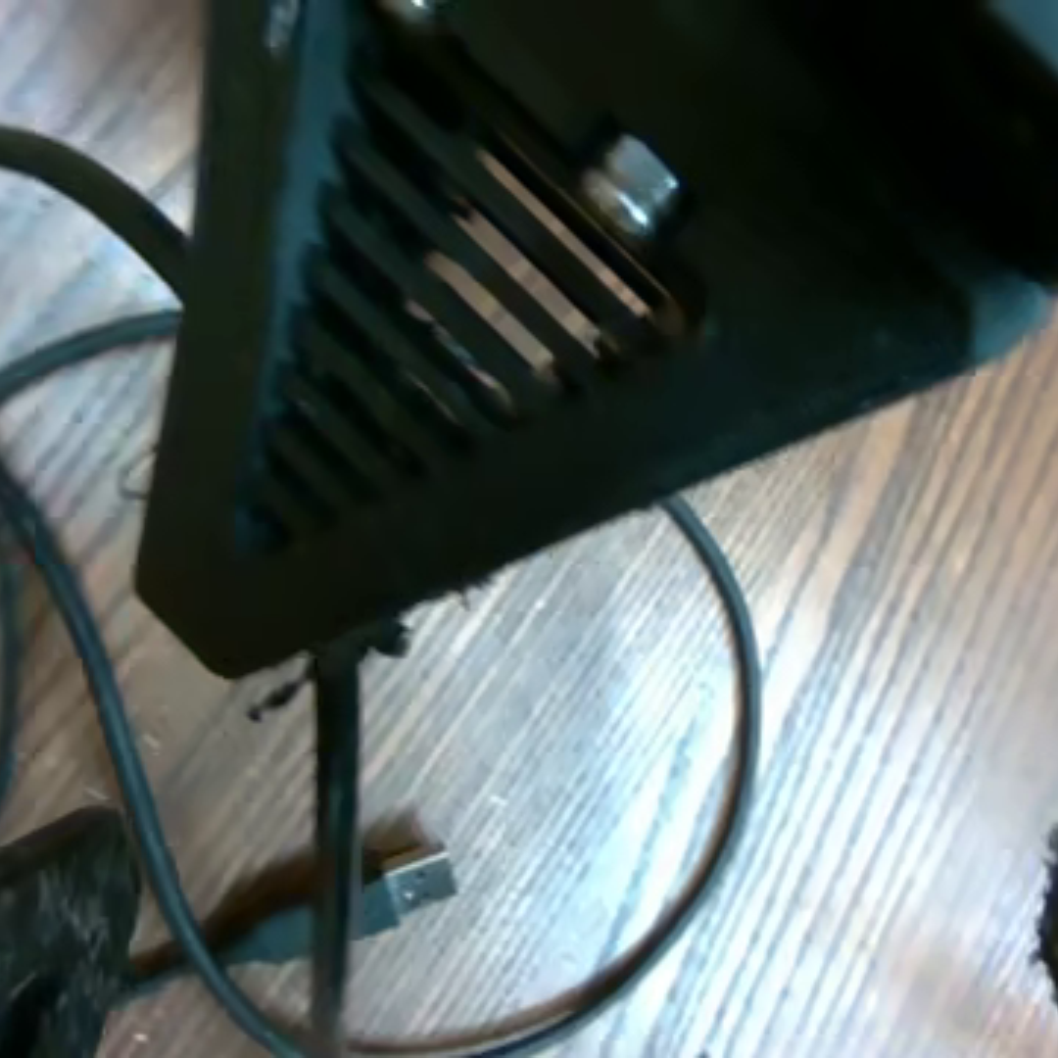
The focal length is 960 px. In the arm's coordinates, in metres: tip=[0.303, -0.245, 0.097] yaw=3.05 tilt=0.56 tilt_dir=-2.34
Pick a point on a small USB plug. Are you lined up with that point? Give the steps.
Small USB plug: pixel (412, 877)
Going straight down, the gripper lands at: (406, 681)
Offset right in the image ≈ 0.000 m
Offset up in the image ≈ -0.038 m
Image right, in the arm's axes = (cos(yaw), sin(yaw)) = (cos(3.05), sin(3.05)) = (-0.996, 0.091)
Image up, in the arm's axes = (-sin(yaw), cos(yaw)) = (-0.091, -0.996)
Move = offset right × image right + offset up × image up = 0.000 × (-0.996, 0.091) + (-0.038) × (-0.091, -0.996) = (0.003, 0.038) m
Goal = tip + move = (0.303, -0.245) + (0.003, 0.038) = (0.306, -0.207) m
Distance to move = √(0.003² + 0.038²) = 0.038 m
Lined up (within 0.02 m)? 0.038 ≥ 0.02, so no
